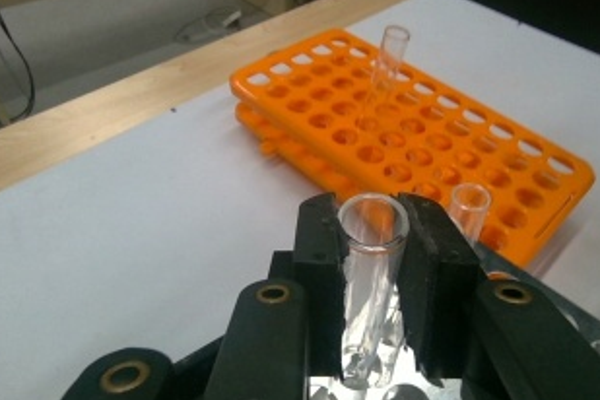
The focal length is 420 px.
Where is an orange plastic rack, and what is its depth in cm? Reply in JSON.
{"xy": [432, 140], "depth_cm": 28.7}
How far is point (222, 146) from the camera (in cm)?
33.9
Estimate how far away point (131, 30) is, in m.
1.725
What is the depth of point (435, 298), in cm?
8.0
